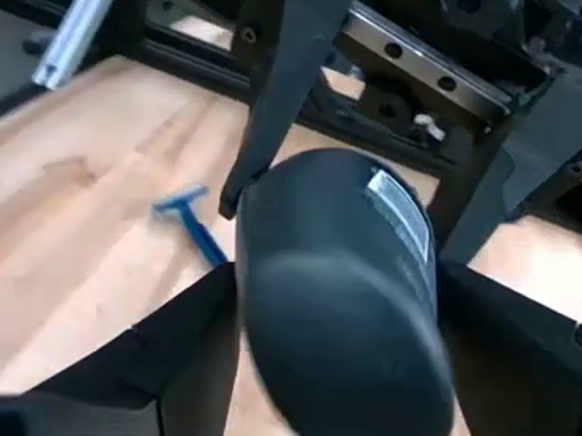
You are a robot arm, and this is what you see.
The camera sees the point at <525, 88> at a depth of 6.2 inches.
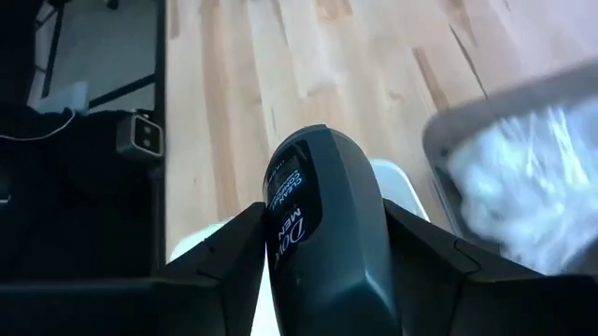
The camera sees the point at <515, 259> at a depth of 8.5 inches.
